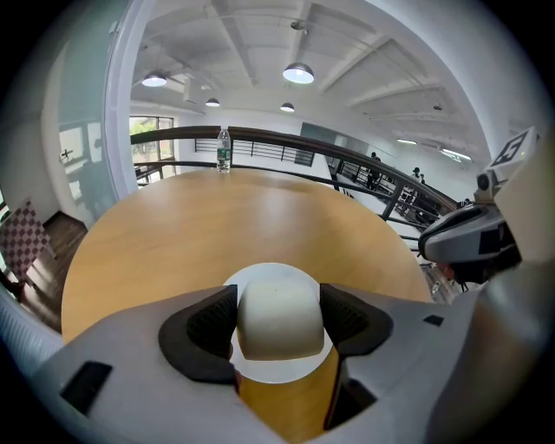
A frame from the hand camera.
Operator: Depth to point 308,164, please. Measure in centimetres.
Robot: 604
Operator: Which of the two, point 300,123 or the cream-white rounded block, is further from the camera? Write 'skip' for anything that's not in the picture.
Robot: point 300,123
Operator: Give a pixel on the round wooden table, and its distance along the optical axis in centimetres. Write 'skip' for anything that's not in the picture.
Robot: 233,217, 30 cm
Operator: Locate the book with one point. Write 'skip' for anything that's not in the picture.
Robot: skip
